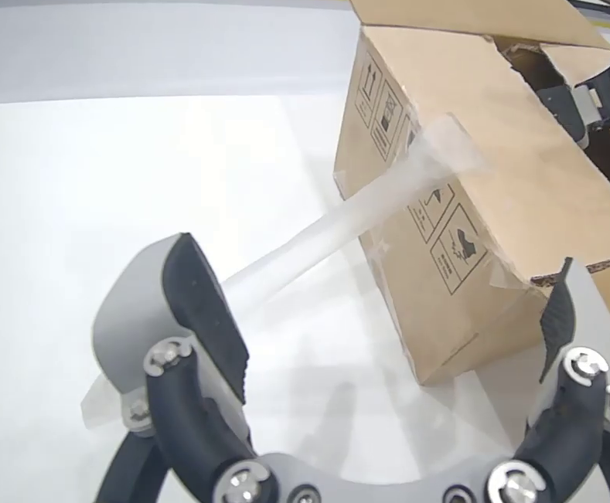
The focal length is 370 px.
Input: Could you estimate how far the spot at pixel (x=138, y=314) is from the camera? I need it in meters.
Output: Close to 0.086 m.
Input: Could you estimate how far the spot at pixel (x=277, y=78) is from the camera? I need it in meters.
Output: Close to 1.505 m.
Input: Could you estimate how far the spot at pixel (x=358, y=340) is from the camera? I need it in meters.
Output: Close to 0.300 m.
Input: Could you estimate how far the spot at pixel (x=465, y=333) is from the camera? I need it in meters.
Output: Close to 0.213 m.
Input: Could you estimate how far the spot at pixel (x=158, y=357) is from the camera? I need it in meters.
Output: Close to 0.082 m.
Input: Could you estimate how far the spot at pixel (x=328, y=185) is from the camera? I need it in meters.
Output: Close to 0.398 m.
